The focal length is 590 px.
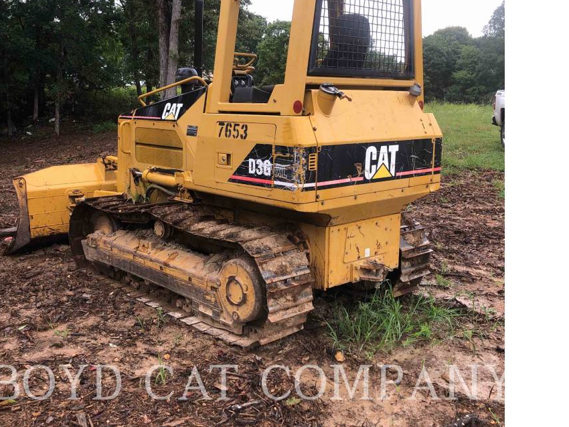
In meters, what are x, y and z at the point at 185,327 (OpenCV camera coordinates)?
(-0.80, 0.92, 4.72)

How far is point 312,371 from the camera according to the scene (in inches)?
161

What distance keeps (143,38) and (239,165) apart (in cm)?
1681

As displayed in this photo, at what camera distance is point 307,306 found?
4179 mm

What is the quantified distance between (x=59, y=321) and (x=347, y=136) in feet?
9.21

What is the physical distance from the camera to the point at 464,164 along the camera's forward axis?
12289 millimetres

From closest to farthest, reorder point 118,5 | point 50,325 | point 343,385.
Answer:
1. point 343,385
2. point 50,325
3. point 118,5

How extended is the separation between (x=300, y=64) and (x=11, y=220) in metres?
6.08

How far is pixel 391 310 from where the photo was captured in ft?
16.0

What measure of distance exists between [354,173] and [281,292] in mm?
964

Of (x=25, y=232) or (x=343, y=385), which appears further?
(x=25, y=232)

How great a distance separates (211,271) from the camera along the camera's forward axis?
460cm

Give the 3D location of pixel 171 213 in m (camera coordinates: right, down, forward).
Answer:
(-0.97, 0.00, 4.97)

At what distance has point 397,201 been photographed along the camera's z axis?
15.1 ft

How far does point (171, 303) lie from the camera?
515 centimetres

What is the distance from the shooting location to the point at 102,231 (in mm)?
5988

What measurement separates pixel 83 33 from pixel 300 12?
1549cm

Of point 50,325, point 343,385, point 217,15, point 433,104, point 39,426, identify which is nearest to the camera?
point 39,426

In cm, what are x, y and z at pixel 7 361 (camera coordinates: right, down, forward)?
(-198, 105, 408)

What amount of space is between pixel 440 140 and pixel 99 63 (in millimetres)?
17000

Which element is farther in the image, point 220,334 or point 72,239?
point 72,239

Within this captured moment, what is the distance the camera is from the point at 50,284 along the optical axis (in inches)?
223

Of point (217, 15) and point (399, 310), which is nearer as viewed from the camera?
point (399, 310)
